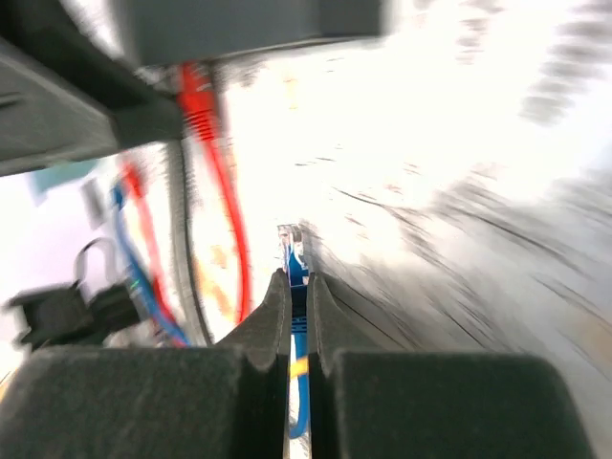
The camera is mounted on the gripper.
Is it the point at (463, 328) or the point at (178, 196) that's closer to the camera? Reply in plain English.
Of the point at (463, 328) and the point at (178, 196), the one in front from the camera's view is the point at (463, 328).
the point at (483, 30) further than 4 centimetres from cam
yes
Which one is farther, camera-wise: the point at (195, 227) or the point at (275, 155)? Reply in plain English.
Given the point at (195, 227) and the point at (275, 155), the farther one from the lens is the point at (195, 227).
How far from the camera would you say the point at (21, 71) is? Reply in plain English.
From where the picture was taken, the point at (21, 71) is about 12.9 centimetres away.
Say the depth of the point at (478, 137). Reply in plain English.
Measured from the camera, the point at (478, 137) is 8.3 centimetres away.
Please estimate how far the point at (463, 328) lies from the point at (178, 196). Reply in plain English.
The vector from the point at (463, 328) to the point at (178, 196) has a length of 19.8 centimetres.
